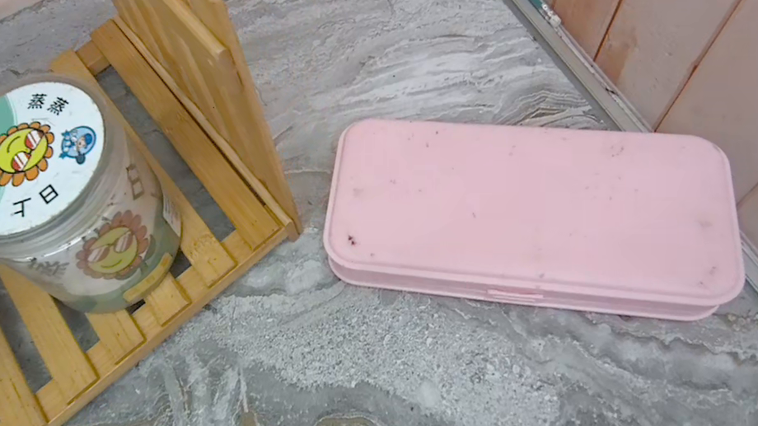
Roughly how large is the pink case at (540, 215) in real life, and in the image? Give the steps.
Physical span ≈ 20.6 cm
Endpoints: (328, 198), (740, 232)
Span in pixels = √((740 - 328)² + (232 - 198)²) = 413 px
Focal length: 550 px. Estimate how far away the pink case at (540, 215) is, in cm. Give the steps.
Distance = focal length · physical span / span in pixels = 550 · 20.6 / 413 = 27.4 cm
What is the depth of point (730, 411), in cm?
26.5
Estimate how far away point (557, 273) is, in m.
0.273
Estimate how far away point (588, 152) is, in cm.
29.4
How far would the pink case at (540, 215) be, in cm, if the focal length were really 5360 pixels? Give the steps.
Distance = focal length · physical span / span in pixels = 5360 · 20.6 / 413 = 267.4 cm
